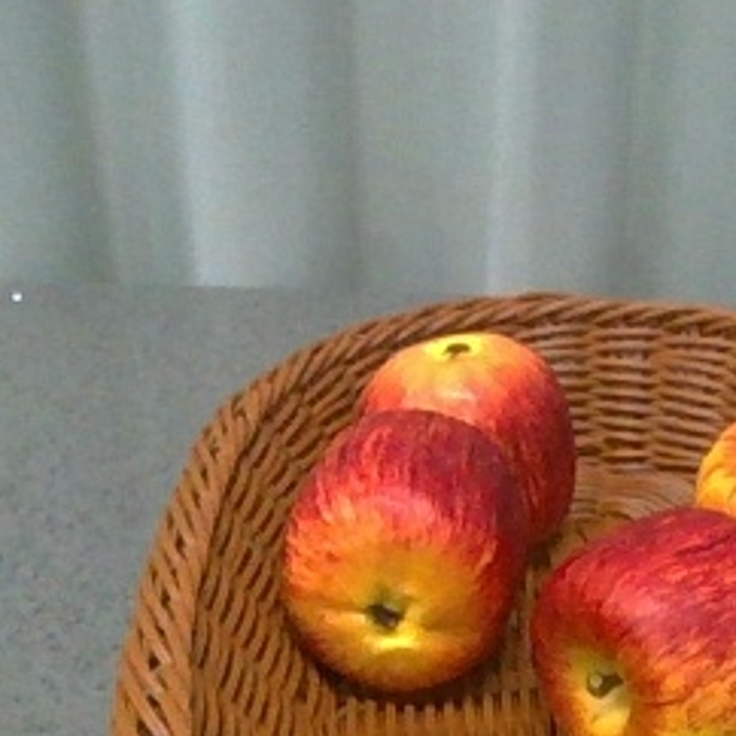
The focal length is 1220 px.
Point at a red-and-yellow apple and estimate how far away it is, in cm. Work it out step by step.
Position in the image: (409, 518)
Edges: (361, 681), (448, 419)
Apparent size = √((448 − 361)² + (681 − 419)²) = 276 px
Real size ≈ 7.3 cm
Depth = focal length × real size / apparent size = 1220 × 7.3 / 276 = 32.3 cm
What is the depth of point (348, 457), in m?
0.314
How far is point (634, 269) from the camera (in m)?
0.682
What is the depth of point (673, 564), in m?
0.270
